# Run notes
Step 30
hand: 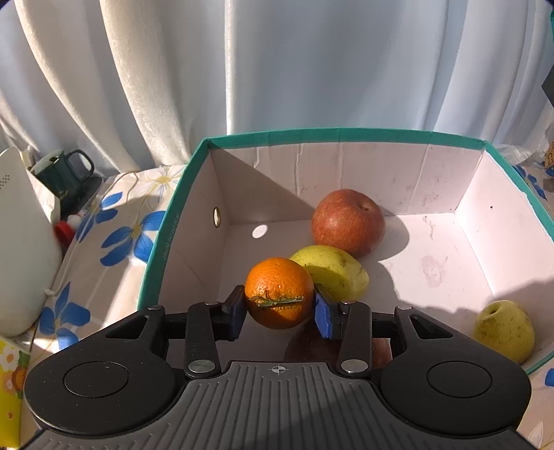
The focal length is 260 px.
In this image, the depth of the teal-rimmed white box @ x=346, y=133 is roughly 20.2 cm.
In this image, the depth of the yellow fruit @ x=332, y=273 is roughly 17.0 cm.
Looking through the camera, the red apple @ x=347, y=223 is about 20.4 cm away.
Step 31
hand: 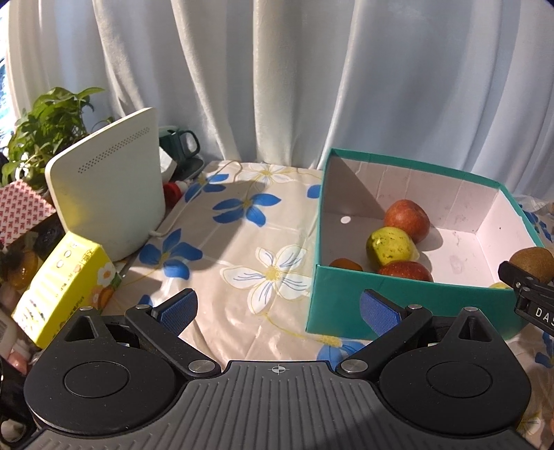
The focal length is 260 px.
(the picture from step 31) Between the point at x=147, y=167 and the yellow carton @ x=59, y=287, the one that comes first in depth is the yellow carton @ x=59, y=287.
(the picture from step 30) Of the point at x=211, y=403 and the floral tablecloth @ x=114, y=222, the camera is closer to the point at x=211, y=403.
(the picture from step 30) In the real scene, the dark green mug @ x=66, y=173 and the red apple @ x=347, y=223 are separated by 42.9 cm, point to point.
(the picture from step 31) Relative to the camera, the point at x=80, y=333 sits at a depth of 7.0 cm.
